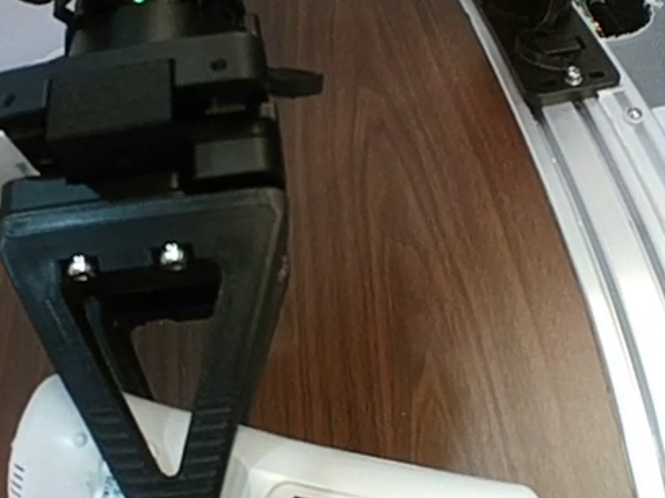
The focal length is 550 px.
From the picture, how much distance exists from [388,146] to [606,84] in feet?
0.496

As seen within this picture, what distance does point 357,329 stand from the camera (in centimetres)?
28.2

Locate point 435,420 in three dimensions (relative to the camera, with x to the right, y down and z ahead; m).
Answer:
(0.049, 0.080, 0.247)

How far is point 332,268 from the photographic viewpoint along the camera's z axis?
304mm

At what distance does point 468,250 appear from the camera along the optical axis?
0.953 ft

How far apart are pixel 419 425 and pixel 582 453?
0.079 m

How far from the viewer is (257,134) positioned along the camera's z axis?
11.3 cm

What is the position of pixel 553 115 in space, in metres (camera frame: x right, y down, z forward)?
(0.141, -0.084, 0.324)

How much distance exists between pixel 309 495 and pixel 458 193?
0.225 meters

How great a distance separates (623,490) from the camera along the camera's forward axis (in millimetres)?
208

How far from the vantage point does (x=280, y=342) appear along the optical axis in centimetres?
28.8

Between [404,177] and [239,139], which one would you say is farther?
[404,177]

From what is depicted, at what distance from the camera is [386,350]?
272 mm

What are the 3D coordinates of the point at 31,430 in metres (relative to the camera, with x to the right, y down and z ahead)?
(-0.074, 0.045, 0.117)

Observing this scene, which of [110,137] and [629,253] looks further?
[629,253]

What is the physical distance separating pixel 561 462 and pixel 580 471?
0.033 feet

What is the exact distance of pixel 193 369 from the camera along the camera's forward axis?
290mm

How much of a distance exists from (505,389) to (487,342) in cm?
2.6

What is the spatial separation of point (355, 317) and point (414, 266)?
0.042 metres

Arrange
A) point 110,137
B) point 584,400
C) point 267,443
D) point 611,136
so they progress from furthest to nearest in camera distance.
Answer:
point 611,136 > point 584,400 > point 267,443 > point 110,137

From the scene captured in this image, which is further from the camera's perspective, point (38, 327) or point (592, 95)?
point (592, 95)

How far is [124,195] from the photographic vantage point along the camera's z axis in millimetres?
111

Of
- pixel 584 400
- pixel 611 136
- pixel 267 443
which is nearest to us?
pixel 267 443
